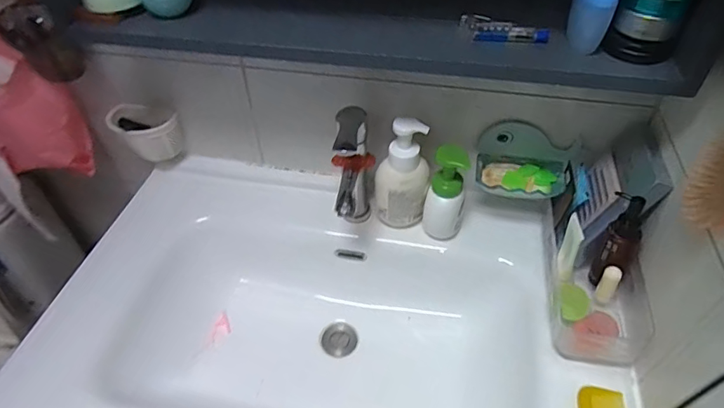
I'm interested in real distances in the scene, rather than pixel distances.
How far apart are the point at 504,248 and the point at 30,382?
0.71m

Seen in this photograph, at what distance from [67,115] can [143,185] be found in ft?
0.57

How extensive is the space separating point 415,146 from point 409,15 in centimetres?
18.3

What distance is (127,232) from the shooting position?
0.78 m

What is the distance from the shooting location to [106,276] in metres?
0.73

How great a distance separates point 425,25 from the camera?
0.64 m

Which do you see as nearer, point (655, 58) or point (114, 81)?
point (655, 58)

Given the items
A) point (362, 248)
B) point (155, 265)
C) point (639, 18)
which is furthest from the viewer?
point (362, 248)

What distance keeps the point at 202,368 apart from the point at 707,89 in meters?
0.80

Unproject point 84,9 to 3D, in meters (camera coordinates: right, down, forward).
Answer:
(-0.375, -0.262, 0.630)

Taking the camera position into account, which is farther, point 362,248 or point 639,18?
point 362,248

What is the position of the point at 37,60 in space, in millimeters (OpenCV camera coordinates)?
(-493, -218, 709)

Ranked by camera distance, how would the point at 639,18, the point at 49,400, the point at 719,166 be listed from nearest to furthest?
the point at 719,166 → the point at 639,18 → the point at 49,400

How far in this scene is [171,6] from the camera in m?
0.60

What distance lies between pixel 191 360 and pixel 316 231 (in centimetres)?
29.9

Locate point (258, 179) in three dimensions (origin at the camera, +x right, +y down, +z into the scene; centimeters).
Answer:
(-19.1, -4.5, 85.8)

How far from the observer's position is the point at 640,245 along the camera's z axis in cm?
62.5

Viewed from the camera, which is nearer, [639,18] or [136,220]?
[639,18]

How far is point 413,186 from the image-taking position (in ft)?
2.35

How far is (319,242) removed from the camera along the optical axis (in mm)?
856

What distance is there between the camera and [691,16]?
1.626 ft

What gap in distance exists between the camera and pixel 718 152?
0.43m

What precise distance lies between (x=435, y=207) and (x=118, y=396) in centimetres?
56.1
